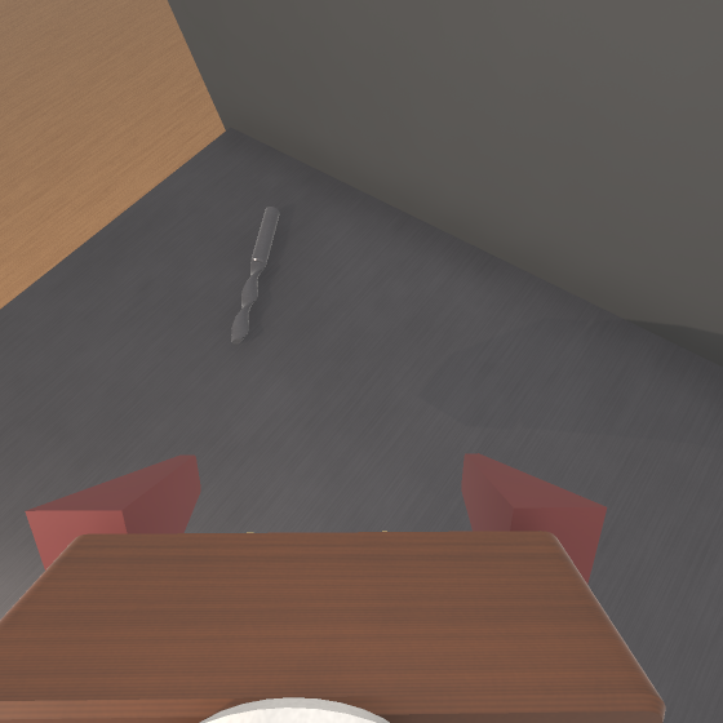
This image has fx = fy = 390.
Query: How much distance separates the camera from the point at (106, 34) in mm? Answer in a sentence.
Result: The point at (106, 34) sits 1984 mm from the camera.
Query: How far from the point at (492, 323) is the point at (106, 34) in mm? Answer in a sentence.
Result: The estimated distance from the point at (492, 323) to the point at (106, 34) is 2782 mm.
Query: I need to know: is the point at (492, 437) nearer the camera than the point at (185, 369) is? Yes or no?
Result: yes
